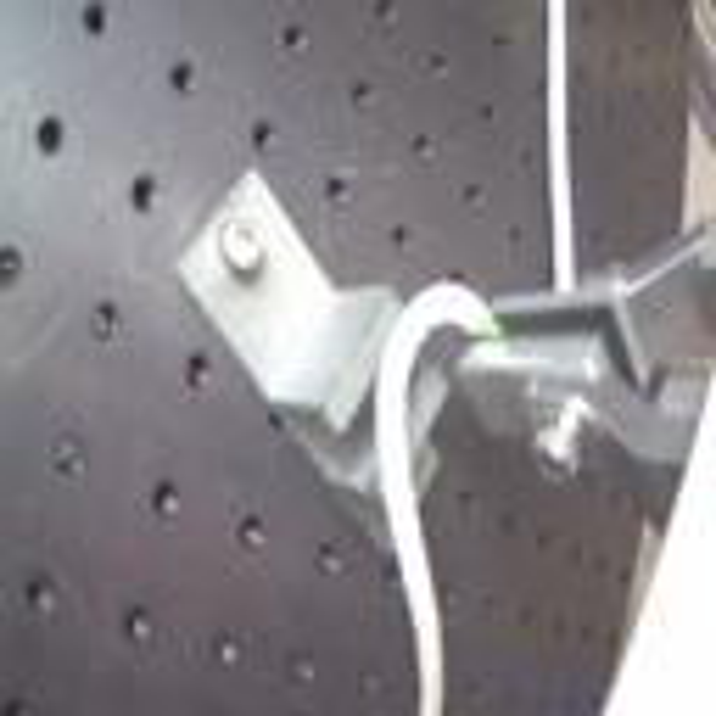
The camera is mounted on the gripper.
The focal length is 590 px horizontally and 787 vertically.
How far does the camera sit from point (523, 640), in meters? Estimated at 0.212 m.
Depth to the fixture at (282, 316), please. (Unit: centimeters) It's 14.6 cm away.
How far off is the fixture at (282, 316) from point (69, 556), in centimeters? I get 6.8 cm.
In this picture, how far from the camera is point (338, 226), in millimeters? Around 159 mm.
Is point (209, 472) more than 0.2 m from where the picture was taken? No.
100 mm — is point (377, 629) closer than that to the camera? No.
